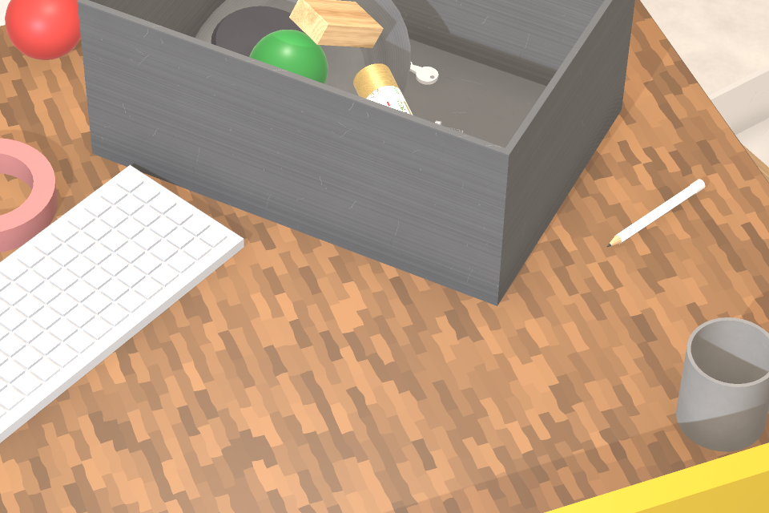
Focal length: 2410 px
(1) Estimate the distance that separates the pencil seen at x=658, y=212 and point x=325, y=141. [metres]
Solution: Approximately 0.30 m.
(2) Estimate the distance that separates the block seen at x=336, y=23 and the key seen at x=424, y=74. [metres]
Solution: Approximately 0.17 m.
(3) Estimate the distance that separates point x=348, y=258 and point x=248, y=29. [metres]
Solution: Approximately 0.22 m.
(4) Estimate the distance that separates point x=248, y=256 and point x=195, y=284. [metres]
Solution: Approximately 0.05 m.
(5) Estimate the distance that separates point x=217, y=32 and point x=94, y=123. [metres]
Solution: Approximately 0.13 m.
